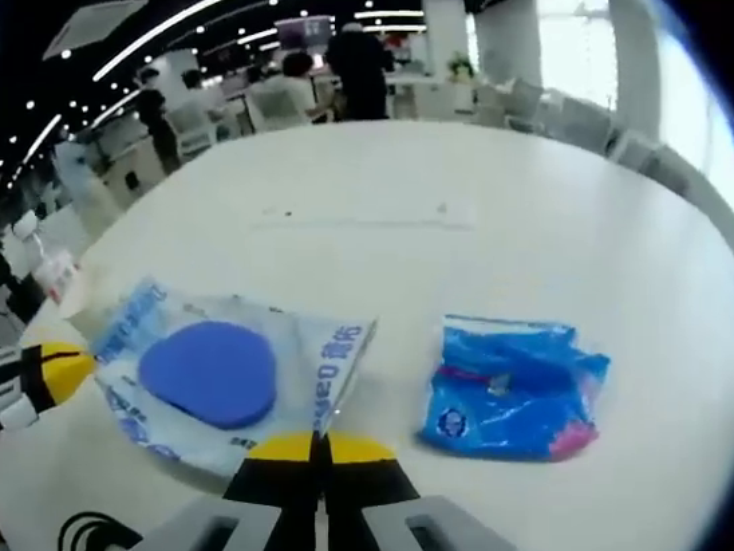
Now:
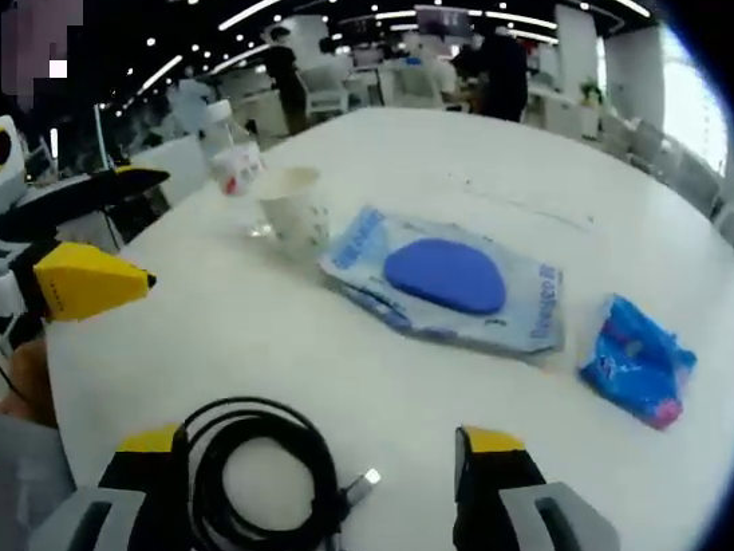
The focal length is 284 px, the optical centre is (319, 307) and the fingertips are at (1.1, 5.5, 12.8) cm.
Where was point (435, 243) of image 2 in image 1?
[207, 328]
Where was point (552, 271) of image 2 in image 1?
[354, 335]
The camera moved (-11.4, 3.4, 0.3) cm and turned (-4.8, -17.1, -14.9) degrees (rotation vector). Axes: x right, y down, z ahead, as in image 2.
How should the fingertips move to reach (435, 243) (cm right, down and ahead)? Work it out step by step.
In image 1: (207, 328)
Lens distortion: too large to triangulate
Depth ~ 24.5 cm
Right of the camera ~ 10.9 cm
Down from the camera ~ -6.0 cm
From the fingertips = (right, down, depth) - fingertips = (10.9, -6.0, 24.5) - (1.1, 5.5, 12.8) = (9.8, -11.5, 11.7) cm
Between the fingers? no
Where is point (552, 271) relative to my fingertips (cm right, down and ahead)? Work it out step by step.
In image 1: (354, 335)
Lens distortion: too large to triangulate
Depth ~ 18.4 cm
Right of the camera ~ 20.3 cm
Down from the camera ~ -3.1 cm
From the fingertips = (right, down, depth) - fingertips = (20.3, -3.1, 18.4) - (1.1, 5.5, 12.8) = (19.2, -8.6, 5.6) cm
Between the fingers? no
